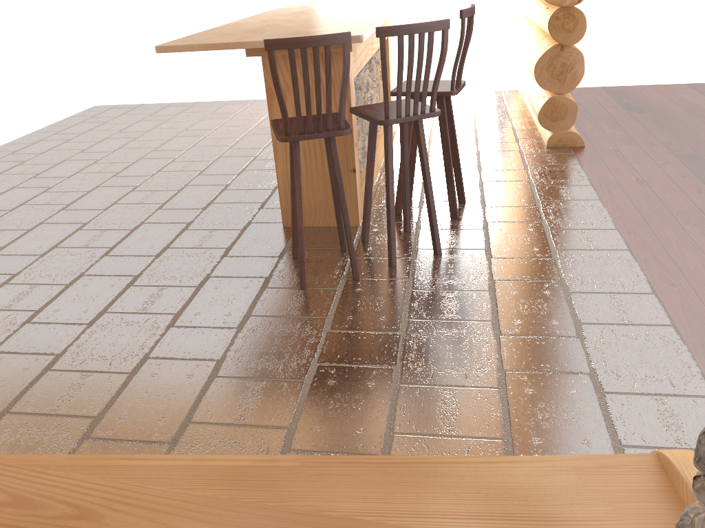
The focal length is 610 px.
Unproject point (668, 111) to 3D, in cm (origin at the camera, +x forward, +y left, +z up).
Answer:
(631, -326, 158)

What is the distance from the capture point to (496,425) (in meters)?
2.32

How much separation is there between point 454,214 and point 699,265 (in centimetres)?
148

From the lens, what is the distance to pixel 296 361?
9.10 ft

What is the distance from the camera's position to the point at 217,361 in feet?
9.26

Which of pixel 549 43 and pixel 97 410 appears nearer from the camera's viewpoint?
pixel 97 410

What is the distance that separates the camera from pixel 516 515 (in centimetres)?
171

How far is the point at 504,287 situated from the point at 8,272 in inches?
120

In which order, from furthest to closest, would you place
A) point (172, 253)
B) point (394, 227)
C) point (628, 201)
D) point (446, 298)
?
point (628, 201) > point (172, 253) > point (394, 227) > point (446, 298)

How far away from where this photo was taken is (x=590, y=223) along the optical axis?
12.9ft

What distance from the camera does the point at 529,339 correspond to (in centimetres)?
281

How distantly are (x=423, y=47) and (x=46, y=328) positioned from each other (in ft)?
7.95

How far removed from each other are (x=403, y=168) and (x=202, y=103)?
545 centimetres

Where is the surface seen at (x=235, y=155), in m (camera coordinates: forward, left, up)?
(5.91, 1.14, 1.05)

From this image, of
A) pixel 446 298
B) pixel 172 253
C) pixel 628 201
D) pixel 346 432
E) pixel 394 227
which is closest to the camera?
pixel 346 432

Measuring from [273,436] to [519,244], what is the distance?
2.06 m

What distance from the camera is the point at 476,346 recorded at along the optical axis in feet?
9.16

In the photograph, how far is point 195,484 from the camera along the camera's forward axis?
1.89m

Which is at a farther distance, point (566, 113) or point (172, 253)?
point (566, 113)

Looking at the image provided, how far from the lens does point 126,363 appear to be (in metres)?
2.86

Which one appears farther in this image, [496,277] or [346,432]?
[496,277]

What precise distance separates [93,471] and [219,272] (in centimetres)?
179

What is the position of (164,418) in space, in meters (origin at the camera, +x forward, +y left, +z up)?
(2.48, 0.76, -0.63)
